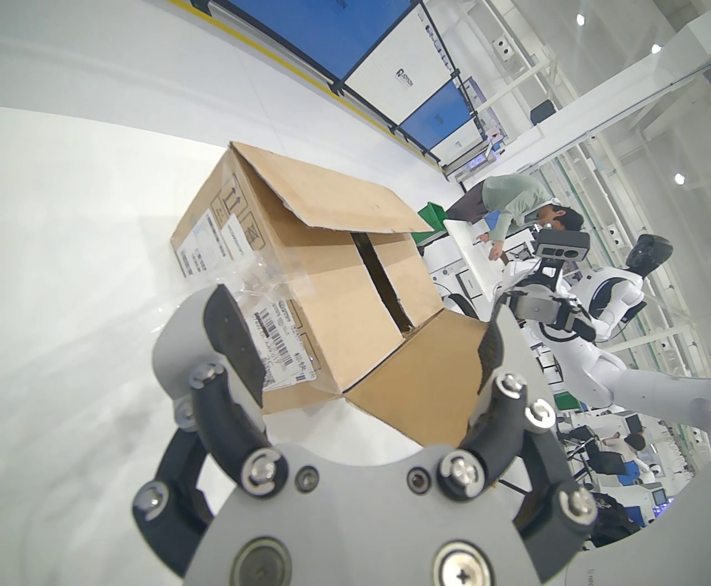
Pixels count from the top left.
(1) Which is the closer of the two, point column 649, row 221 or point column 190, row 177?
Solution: Point column 190, row 177 is nearer the lens.
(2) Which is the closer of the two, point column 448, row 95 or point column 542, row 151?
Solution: Point column 448, row 95 is nearer the lens.
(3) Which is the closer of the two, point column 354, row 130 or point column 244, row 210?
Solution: Point column 244, row 210 is nearer the lens.
